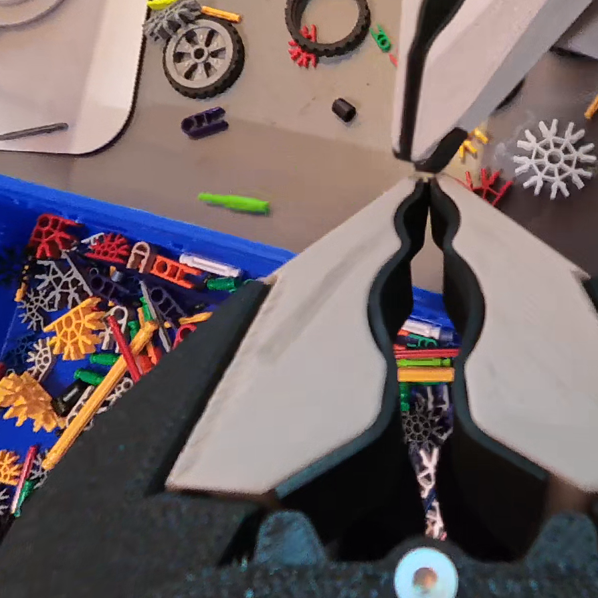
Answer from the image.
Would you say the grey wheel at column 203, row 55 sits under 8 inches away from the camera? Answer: no
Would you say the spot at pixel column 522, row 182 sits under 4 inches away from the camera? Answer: no
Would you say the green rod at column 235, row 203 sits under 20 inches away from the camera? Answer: yes
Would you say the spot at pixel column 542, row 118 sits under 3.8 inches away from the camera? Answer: no
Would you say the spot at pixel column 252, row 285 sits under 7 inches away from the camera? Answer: yes
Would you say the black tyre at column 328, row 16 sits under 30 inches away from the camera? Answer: yes
